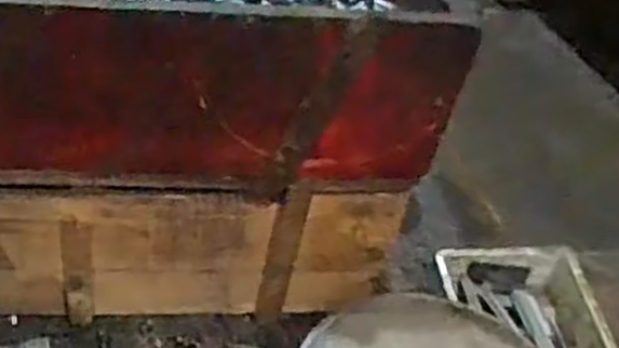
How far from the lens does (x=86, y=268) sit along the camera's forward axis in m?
0.654

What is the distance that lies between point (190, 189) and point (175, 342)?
0.165m

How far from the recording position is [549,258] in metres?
0.802

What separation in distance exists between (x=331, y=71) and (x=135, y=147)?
0.490 feet

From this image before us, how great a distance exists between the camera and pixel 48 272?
2.121 ft

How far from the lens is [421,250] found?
81.8cm

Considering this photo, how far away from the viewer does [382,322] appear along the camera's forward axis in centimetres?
58.0

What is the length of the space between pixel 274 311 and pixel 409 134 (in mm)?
211

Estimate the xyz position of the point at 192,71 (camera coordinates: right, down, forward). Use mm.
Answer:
(-79, -69, 542)

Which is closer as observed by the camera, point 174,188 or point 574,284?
point 174,188

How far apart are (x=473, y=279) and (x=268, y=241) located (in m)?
0.224

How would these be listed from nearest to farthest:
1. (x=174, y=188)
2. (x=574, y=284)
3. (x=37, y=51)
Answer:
1. (x=37, y=51)
2. (x=174, y=188)
3. (x=574, y=284)

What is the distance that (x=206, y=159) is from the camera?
1.939 feet

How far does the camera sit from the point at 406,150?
2.034ft

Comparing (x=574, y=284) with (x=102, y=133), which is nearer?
(x=102, y=133)

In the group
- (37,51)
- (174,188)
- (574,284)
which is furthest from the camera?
(574,284)

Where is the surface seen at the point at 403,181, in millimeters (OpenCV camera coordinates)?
(69, 6, 642)

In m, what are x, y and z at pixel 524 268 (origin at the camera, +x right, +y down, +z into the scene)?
(0.197, 0.090, 0.808)

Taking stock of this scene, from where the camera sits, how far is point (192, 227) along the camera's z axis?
64.0cm

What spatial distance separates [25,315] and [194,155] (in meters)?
0.239

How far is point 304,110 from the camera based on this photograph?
0.569 metres

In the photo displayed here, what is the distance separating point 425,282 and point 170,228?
27.7 cm
